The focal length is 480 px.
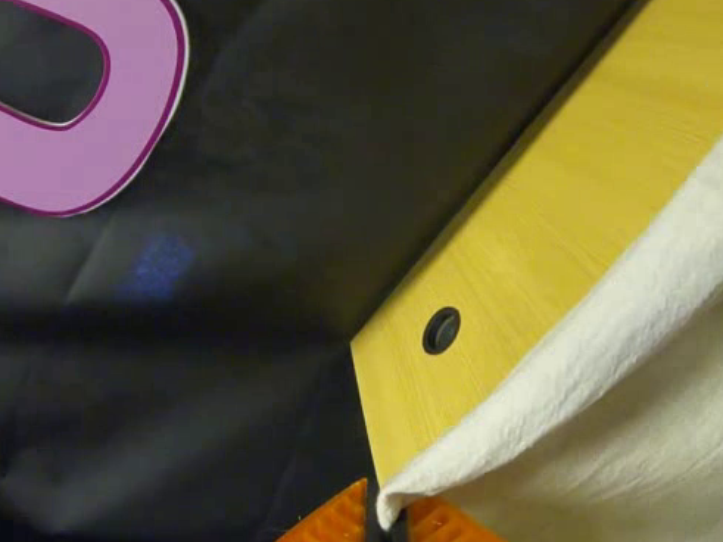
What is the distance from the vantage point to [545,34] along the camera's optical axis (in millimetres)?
439

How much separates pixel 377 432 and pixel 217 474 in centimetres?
25.9

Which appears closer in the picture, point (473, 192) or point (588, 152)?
point (588, 152)

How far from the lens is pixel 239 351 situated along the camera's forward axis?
1.820ft

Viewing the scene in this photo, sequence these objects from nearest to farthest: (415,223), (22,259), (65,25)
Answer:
(65,25) → (22,259) → (415,223)

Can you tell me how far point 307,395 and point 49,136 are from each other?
46.8cm

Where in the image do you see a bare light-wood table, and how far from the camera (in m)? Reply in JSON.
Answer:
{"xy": [611, 170], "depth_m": 0.376}

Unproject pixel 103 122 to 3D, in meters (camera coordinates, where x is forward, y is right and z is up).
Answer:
(0.359, -0.232, 0.151)

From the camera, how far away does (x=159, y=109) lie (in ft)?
1.219

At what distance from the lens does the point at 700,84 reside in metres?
0.316

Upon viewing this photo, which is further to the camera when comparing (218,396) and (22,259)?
(218,396)

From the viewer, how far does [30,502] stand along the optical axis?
0.438 m

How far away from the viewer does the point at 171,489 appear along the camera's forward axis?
53.8 cm

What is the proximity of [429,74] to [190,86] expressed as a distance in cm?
23.1

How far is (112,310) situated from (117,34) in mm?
319

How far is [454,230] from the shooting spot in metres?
0.549

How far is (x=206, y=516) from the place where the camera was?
21.92 inches

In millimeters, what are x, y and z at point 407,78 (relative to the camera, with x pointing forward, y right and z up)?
(431, 43, 217)
